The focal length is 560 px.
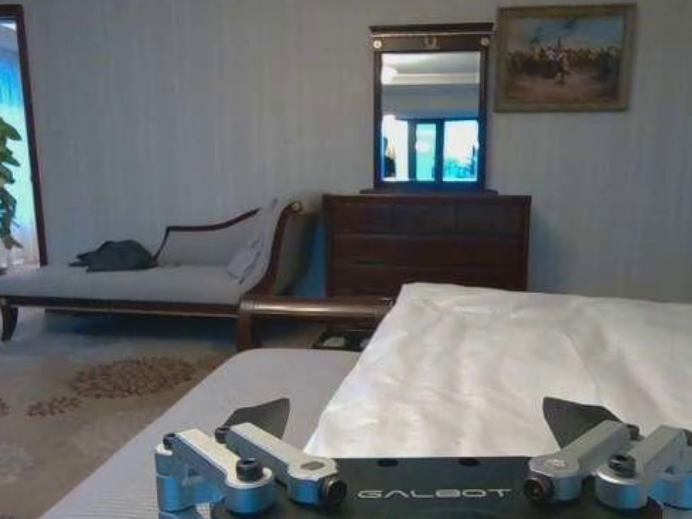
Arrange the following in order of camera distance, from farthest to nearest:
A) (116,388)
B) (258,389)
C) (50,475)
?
(116,388) → (50,475) → (258,389)

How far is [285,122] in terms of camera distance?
365.6 cm

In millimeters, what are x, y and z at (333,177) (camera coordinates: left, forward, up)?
(77, 3646, 528)

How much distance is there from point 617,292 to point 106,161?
3.482 m

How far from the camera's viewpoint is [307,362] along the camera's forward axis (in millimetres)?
1603

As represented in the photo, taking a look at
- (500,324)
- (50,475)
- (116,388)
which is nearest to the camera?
(500,324)

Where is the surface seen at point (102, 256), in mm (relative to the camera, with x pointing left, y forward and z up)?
(1543, 3666, 15)

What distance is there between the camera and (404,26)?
132.99 inches

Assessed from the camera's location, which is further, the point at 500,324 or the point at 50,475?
the point at 50,475

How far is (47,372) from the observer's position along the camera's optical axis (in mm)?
2868

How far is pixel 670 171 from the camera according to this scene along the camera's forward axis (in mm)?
3268

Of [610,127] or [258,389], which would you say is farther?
[610,127]

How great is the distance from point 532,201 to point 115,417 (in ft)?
8.524

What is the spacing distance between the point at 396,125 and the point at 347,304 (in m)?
2.025

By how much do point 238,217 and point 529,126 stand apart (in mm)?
1955

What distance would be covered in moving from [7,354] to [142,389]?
1.046 metres

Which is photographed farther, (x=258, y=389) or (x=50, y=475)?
(x=50, y=475)

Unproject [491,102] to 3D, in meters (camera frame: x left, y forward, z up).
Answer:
(-0.896, 3.400, 0.964)

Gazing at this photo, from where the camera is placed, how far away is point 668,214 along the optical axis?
10.825 ft

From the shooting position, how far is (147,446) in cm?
110.8

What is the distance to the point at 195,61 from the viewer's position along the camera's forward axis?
146.19 inches

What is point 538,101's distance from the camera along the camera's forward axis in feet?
10.993

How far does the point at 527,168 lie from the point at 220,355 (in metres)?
2.146
